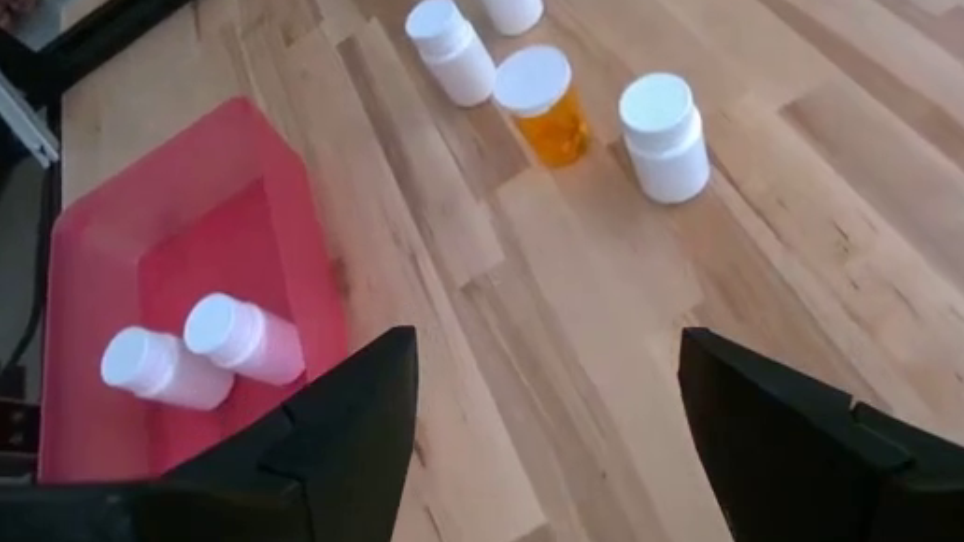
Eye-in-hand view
Input: After flipping this image so top swaps with bottom, is the red tray at x=197, y=225 on the right or left?
Output: left
Input: Which side of the frame should the arm head for if it wants to touch the red tray at x=197, y=225: left or right?
Output: left
